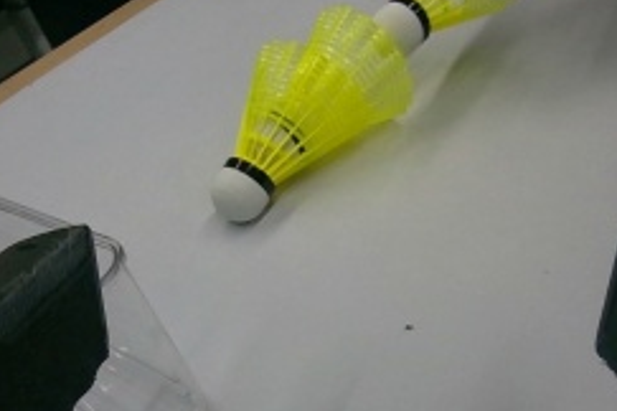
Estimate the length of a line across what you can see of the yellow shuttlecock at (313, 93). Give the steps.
Actual size ≈ 9.4 cm
Edges: (234, 150), (391, 38)
Size in pixels = √((391 - 234)² + (150 - 38)²) = 193 px
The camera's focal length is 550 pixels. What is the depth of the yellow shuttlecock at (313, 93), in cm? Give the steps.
Depth = focal length × actual size / size in pixels = 550 × 9.4 / 193 = 26.8 cm
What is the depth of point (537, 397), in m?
0.17
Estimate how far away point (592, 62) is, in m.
0.30
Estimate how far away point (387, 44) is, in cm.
26.4
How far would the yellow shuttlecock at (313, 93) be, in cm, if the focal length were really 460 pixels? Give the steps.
Depth = focal length × actual size / size in pixels = 460 × 9.4 / 193 = 22.4 cm
